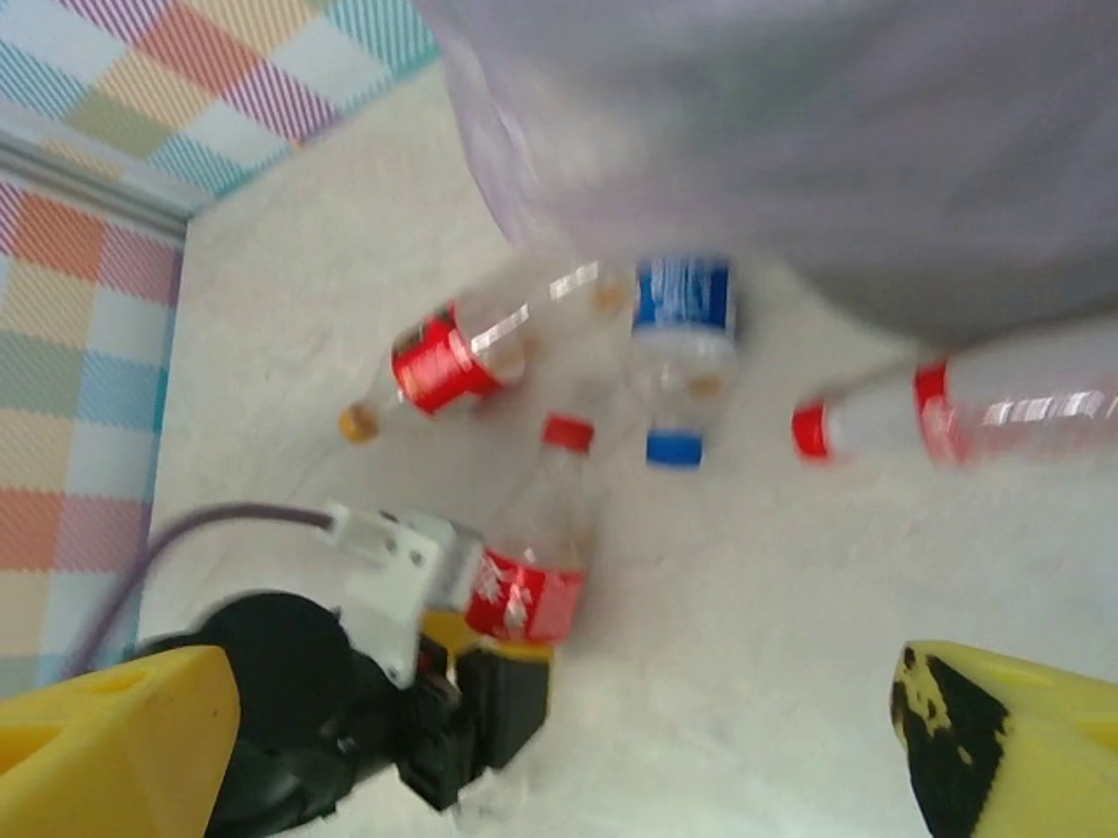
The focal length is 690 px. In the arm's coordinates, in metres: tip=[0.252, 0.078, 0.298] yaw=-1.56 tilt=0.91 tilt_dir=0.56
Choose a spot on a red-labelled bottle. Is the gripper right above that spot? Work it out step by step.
Red-labelled bottle: pixel (530, 580)
Where the gripper would land: (908, 631)
Offset right in the picture ≈ -0.167 m
Offset up in the picture ≈ 0.028 m
Picture right, in the arm's axes = (cos(yaw), sin(yaw)) = (cos(-1.56), sin(-1.56)) = (0.011, -1.000)
Picture up, in the arm's axes = (-sin(yaw), cos(yaw)) = (1.000, 0.011)
Move = offset right × picture right + offset up × picture up = -0.167 × (0.011, -1.000) + 0.028 × (1.000, 0.011) = (0.026, 0.167) m
Target = tip + move = (0.252, 0.078) + (0.026, 0.167) = (0.278, 0.245) m
Distance to move = √(0.026² + 0.167²) = 0.169 m
Lined up (within 0.02 m)? 0.169 ≥ 0.02, so no
